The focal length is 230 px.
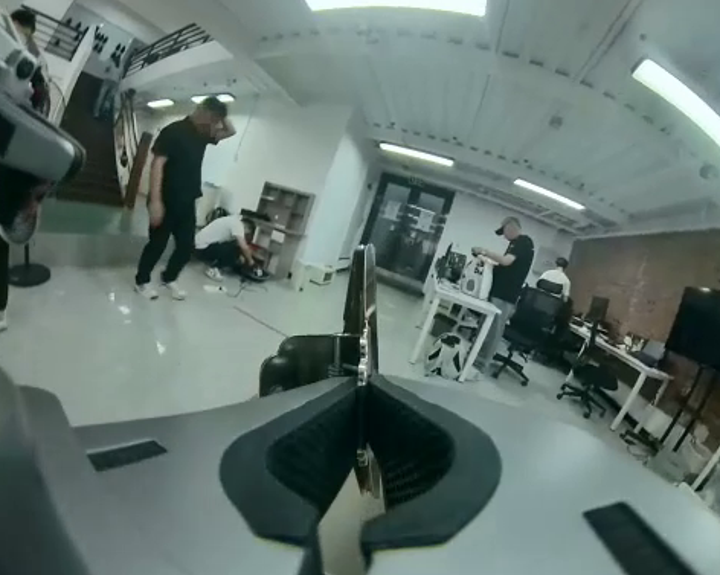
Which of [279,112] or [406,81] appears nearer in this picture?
[406,81]

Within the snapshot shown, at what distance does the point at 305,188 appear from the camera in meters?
3.161

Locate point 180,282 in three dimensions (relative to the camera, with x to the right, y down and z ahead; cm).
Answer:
(-181.0, -0.6, 201.4)

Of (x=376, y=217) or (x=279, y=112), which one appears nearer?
(x=279, y=112)

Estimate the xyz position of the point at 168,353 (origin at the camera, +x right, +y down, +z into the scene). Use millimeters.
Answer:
(-1188, 435, 1201)

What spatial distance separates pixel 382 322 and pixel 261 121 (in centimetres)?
381.5

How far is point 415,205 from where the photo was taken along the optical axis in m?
4.744

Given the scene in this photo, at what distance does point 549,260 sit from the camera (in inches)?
156.93

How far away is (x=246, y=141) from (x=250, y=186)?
2.910 feet

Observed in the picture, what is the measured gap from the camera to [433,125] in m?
2.835

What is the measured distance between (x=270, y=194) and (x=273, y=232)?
80.8 cm

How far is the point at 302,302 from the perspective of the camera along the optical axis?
271.5cm

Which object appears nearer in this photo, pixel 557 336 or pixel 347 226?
pixel 557 336

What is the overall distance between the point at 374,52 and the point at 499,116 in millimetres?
1637

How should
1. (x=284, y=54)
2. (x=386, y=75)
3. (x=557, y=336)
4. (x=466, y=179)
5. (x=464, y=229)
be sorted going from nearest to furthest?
(x=284, y=54), (x=386, y=75), (x=557, y=336), (x=466, y=179), (x=464, y=229)

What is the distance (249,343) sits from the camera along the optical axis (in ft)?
5.381

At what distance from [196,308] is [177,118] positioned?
5122 mm

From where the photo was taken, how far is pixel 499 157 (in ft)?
9.801

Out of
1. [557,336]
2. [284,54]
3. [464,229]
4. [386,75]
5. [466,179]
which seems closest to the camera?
[284,54]

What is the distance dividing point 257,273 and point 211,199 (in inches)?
70.74

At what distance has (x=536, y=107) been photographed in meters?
1.586

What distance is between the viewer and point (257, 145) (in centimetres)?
326.0

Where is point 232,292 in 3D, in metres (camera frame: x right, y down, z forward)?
(-1.355, 0.069, 2.299)
